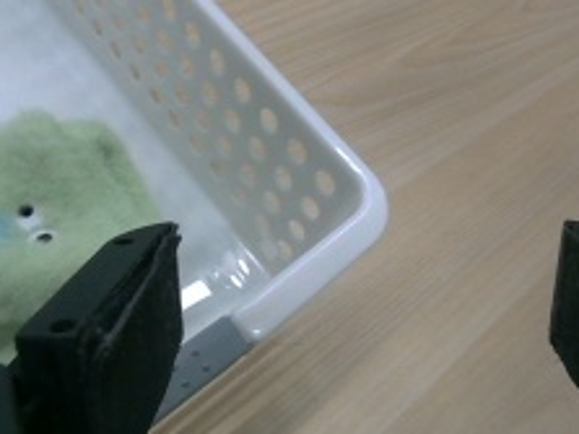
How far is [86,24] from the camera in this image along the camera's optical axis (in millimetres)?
267

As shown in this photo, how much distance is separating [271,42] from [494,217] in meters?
0.157

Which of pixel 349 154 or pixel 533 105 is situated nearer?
pixel 349 154

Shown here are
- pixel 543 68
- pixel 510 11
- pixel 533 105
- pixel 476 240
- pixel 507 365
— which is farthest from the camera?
pixel 510 11

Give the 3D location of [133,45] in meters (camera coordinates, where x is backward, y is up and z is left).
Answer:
(-0.244, 0.073, 0.066)

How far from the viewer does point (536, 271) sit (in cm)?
28.5

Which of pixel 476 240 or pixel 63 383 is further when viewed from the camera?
pixel 476 240

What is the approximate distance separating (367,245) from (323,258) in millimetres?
15

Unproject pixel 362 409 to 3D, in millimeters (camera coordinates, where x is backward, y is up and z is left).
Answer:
(-224, -77, -29)

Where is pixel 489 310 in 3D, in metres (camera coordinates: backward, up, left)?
(-0.265, -0.045, -0.096)

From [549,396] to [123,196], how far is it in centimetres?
20.3

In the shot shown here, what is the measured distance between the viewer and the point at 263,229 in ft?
0.754

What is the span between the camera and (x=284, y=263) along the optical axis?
229 millimetres

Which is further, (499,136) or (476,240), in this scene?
(499,136)

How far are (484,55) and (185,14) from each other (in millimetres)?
237

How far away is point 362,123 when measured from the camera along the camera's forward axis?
30.5 centimetres

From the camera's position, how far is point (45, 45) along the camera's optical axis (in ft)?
0.906

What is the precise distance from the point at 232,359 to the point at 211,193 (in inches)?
4.85

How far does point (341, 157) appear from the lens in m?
0.178

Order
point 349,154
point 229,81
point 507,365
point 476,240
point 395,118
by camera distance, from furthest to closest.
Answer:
point 395,118 > point 476,240 > point 507,365 > point 229,81 > point 349,154

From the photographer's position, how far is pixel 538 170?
0.325 meters

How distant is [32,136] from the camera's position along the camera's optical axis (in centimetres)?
18.7

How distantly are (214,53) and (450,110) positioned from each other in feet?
0.581
